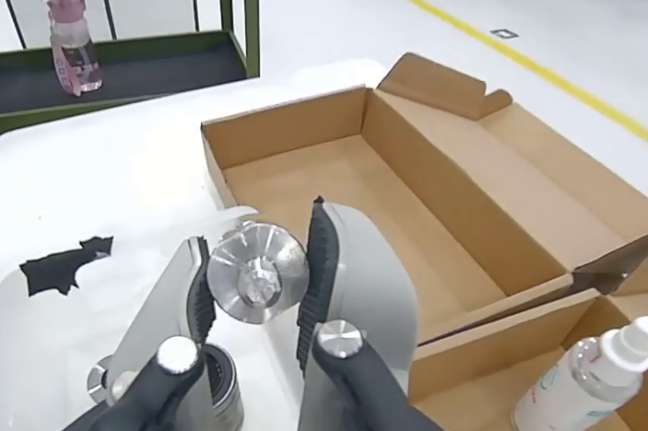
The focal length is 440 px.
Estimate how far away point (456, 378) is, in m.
0.33
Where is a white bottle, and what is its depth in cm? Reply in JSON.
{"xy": [594, 378], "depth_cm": 23.6}
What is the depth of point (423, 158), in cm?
46.2
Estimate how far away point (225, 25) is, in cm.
119.8
